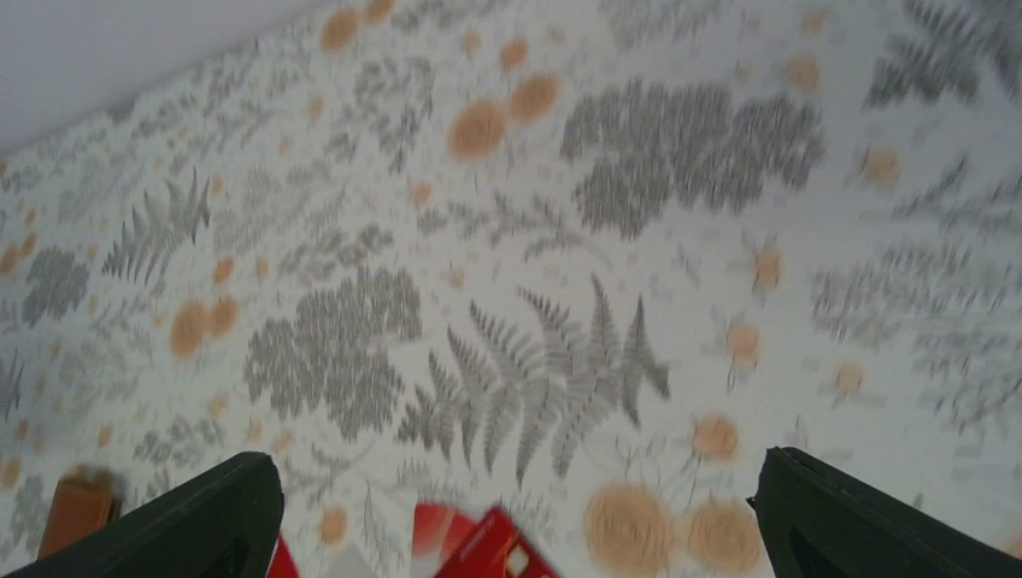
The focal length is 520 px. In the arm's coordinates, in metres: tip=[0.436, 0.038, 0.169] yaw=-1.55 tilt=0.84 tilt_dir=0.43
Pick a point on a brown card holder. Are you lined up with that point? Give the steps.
Brown card holder: at (87, 506)
Spot straight below the gripper: (672, 466)
Error right in the image ≈ -0.424 m
Error up in the image ≈ -0.031 m
Image right, in the arm's axes = (cos(yaw), sin(yaw)) = (cos(-1.55), sin(-1.55)) = (0.021, -1.000)
Image up, in the arm's axes = (-sin(yaw), cos(yaw)) = (1.000, 0.021)
Move = error right × image right + error up × image up = -0.424 × (0.021, -1.000) + (-0.031) × (1.000, 0.021) = (-0.040, 0.423) m
Target = tip + move = (0.436, 0.038) + (-0.040, 0.423) = (0.396, 0.461) m
Distance to move = √((-0.040)² + 0.423²) = 0.425 m
Lined up (within 0.02 m)? 0.425 ≥ 0.02, so no
